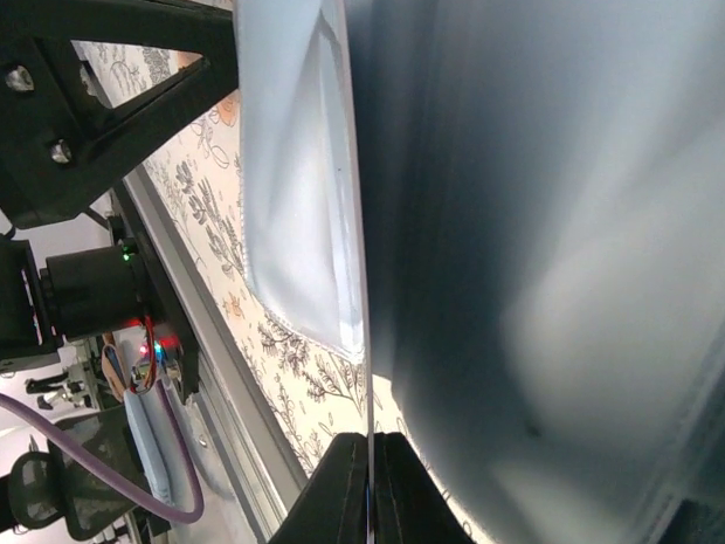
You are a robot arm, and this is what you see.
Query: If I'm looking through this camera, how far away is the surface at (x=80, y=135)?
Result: about 0.154 m
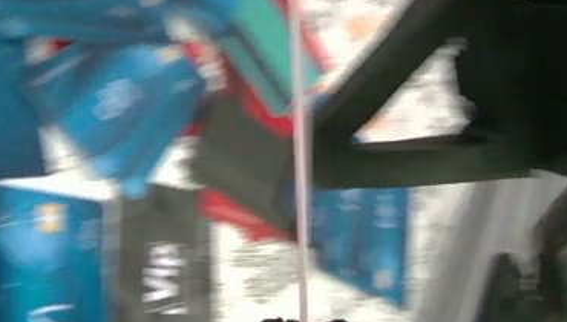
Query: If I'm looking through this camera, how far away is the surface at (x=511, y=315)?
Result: about 0.452 m
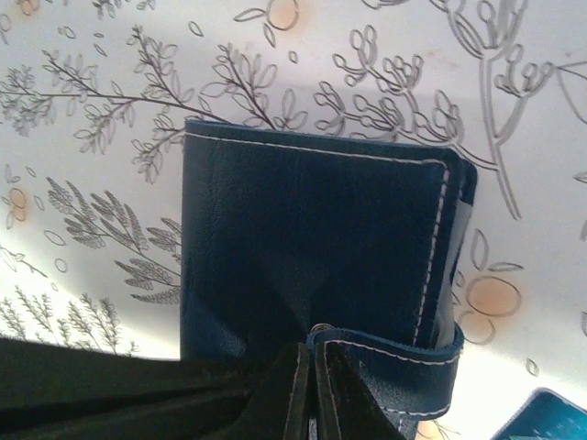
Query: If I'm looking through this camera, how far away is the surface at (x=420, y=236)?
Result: about 0.086 m
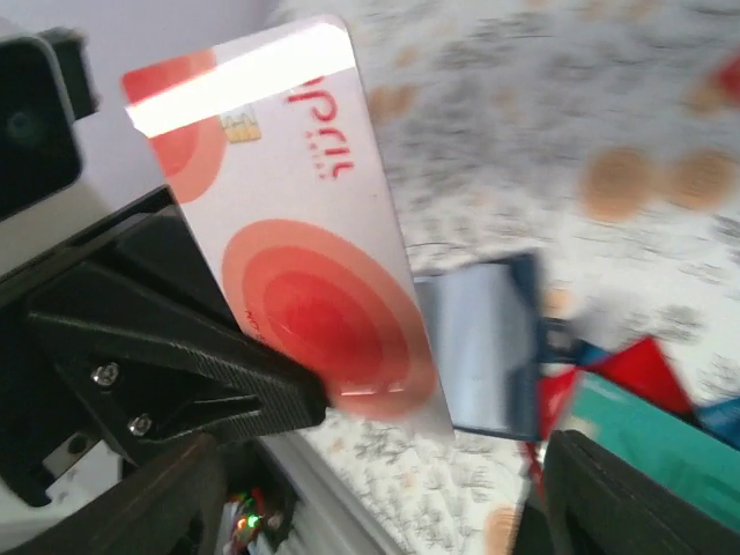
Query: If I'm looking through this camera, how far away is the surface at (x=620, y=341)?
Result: about 0.235 m
